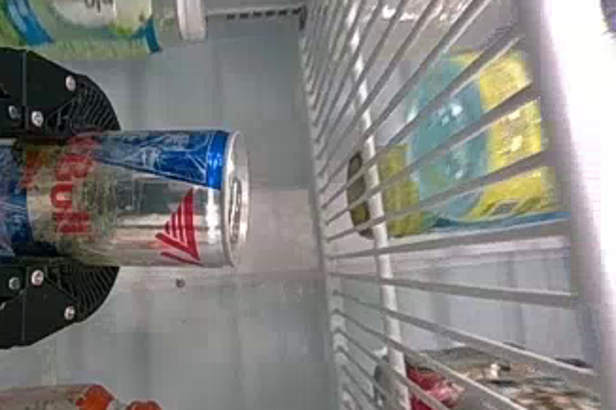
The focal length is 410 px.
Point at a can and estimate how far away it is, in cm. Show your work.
Position in the image: (121, 199)
Endpoints: (78, 136), (78, 259)
Size in pixels = 259 - 136 = 123 px
Real size ≈ 4.5 cm
Distance from the camera = focal length · real size / size in pixels = 410 · 4.5 / 123 = 15.0 cm
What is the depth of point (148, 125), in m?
0.451
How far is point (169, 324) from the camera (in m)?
0.414
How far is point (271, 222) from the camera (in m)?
0.419
